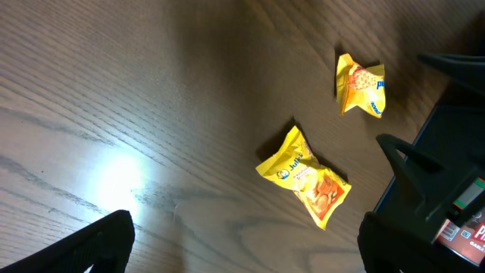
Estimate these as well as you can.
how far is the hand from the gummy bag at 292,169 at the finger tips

~179 mm

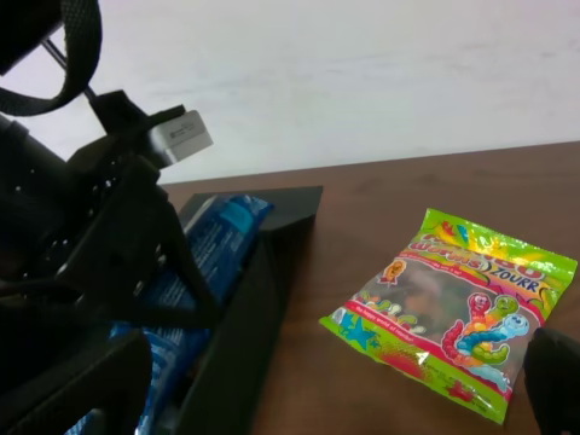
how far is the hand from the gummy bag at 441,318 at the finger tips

~213 mm

